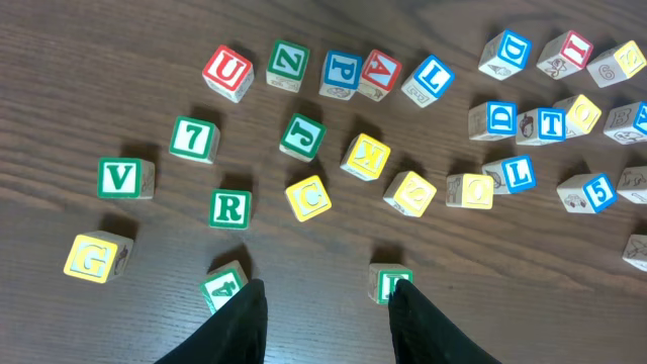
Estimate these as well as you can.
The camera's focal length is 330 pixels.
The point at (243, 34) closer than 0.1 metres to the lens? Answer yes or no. no
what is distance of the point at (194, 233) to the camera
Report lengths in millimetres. 280 millimetres
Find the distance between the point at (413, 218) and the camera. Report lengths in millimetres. 312 millimetres
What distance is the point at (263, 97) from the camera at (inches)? 11.6 inches
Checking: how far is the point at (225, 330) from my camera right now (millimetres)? 65 millimetres
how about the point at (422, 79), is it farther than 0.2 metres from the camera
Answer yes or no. yes
